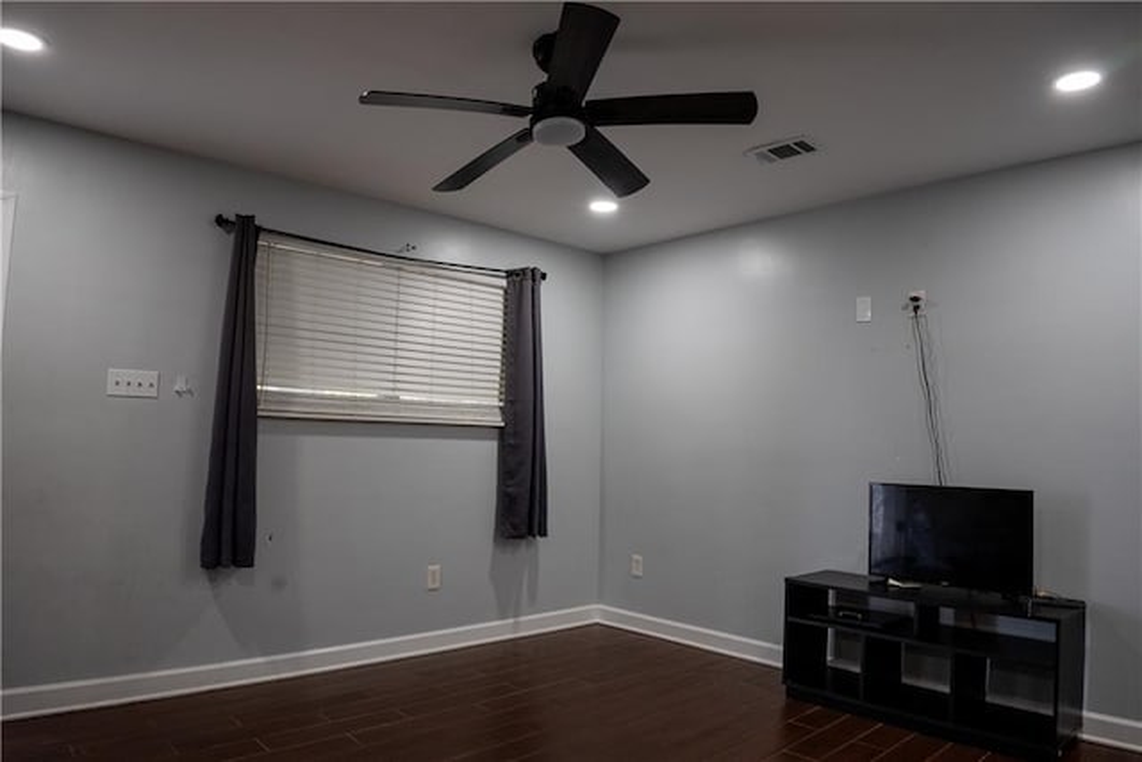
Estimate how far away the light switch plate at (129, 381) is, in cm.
343.8
